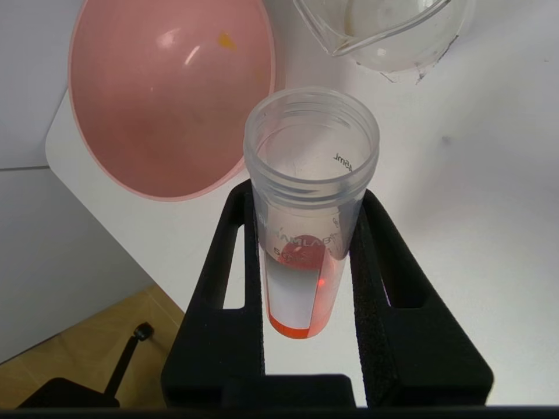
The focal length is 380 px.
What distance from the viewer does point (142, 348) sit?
4.724ft

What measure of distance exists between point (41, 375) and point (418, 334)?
84.28 inches

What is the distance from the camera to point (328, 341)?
11.56 inches

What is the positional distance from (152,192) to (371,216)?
16.8 cm

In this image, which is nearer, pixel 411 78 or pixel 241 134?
pixel 411 78

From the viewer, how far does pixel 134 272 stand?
0.798 meters

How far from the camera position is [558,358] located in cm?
23.7

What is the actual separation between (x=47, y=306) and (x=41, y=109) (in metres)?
0.391

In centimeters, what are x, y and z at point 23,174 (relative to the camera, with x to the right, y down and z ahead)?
(-25.9, -3.6, 37.1)

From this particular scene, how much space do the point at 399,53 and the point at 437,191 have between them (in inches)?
3.60

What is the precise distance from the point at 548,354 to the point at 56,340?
188.6 centimetres

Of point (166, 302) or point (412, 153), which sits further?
point (166, 302)

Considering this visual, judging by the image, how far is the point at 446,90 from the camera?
0.235 m

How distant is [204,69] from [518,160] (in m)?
0.222

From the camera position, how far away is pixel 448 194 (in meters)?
0.244

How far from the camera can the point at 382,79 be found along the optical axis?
24.7 centimetres

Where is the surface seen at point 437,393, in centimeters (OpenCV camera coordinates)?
(2.7, 3.1, 6.5)

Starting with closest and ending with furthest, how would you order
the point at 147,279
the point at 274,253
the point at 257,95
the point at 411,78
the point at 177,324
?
the point at 274,253 → the point at 411,78 → the point at 257,95 → the point at 147,279 → the point at 177,324

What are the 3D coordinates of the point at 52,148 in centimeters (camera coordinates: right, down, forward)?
(-22.6, -6.0, 36.5)

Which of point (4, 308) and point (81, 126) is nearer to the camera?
point (81, 126)

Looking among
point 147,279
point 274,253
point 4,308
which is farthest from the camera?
point 147,279

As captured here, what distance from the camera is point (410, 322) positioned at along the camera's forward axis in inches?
2.94

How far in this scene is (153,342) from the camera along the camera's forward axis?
4.624ft
